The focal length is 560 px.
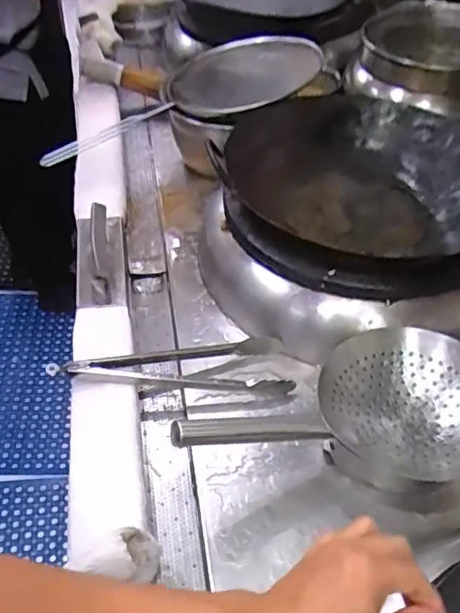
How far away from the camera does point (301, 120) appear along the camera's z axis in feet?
3.629

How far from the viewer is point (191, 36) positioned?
1.532m

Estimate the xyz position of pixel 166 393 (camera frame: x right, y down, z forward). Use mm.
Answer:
(-96, 135, 829)

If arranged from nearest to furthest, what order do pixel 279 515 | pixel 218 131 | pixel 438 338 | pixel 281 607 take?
pixel 281 607
pixel 279 515
pixel 438 338
pixel 218 131

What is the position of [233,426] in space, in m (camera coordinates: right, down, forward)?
(0.003, 0.142, 0.641)

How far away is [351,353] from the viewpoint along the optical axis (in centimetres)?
81.9

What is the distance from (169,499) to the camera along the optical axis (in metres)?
0.710

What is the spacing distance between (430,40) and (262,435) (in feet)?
3.422

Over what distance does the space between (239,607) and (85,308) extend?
0.619 metres

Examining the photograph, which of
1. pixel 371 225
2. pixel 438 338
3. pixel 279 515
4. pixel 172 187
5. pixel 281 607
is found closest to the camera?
pixel 281 607

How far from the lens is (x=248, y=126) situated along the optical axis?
1.056m

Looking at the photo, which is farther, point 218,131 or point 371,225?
point 218,131

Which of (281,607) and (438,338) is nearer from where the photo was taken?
(281,607)

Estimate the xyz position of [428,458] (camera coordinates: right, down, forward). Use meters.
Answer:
(0.248, 0.199, 0.728)

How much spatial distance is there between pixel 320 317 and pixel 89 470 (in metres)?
0.414

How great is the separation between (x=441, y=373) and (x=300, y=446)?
0.216 meters

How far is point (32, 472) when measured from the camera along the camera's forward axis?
154.3cm

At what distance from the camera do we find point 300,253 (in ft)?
2.879

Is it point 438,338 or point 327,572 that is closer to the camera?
point 327,572

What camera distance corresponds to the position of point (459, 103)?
4.115 ft

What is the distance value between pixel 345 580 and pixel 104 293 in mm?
653

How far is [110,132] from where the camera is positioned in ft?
3.615

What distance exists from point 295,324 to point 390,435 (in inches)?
9.79
